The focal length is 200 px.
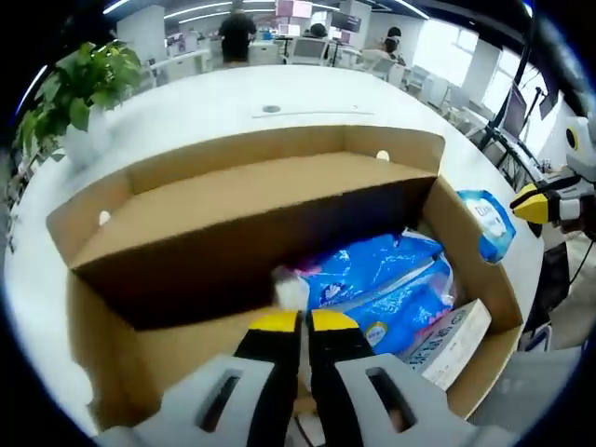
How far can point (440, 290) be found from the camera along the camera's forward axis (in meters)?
0.122

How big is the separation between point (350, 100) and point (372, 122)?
13.8cm

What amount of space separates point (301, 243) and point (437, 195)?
0.119m

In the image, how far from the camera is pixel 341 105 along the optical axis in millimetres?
407

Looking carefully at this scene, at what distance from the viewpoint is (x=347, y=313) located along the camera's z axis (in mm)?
111

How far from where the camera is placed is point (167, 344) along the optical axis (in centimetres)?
11.0

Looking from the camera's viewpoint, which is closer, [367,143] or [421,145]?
[421,145]

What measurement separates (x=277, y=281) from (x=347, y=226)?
0.198 feet

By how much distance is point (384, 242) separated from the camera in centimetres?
14.1

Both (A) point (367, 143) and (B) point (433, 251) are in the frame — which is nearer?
(B) point (433, 251)

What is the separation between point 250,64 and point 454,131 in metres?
2.656

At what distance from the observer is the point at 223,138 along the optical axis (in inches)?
7.66

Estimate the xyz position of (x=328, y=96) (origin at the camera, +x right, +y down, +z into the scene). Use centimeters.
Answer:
(6.1, -33.1, 44.1)

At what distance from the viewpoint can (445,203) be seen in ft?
0.428

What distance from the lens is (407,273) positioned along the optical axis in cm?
12.6

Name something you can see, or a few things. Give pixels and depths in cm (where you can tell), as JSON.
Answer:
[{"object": "potted plant", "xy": [79, 94]}, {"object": "blue soft pack", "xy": [386, 279], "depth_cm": 12.2}, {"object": "small white carton", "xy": [447, 335], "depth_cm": 9.1}, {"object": "wipes", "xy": [489, 223]}, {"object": "box", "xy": [233, 200], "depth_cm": 10.8}]

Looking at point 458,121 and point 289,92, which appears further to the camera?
point 458,121

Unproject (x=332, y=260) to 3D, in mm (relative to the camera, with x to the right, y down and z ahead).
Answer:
(19, 26, 132)
